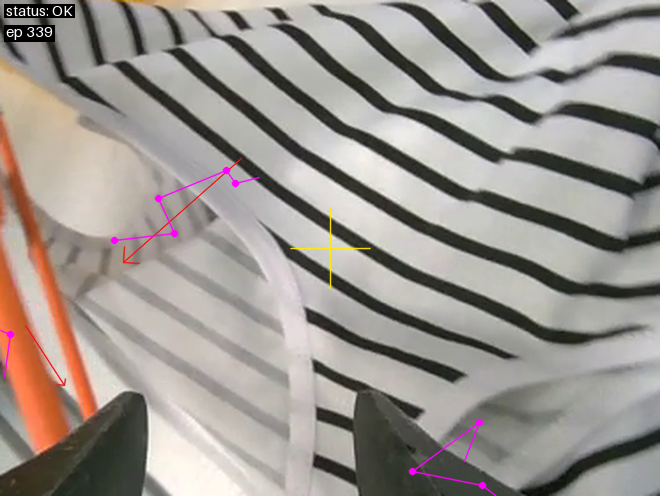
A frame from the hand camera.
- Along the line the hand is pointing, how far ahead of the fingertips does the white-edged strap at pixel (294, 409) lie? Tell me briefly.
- About 6.7 cm along the axis.
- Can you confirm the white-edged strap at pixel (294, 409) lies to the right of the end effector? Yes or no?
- Yes
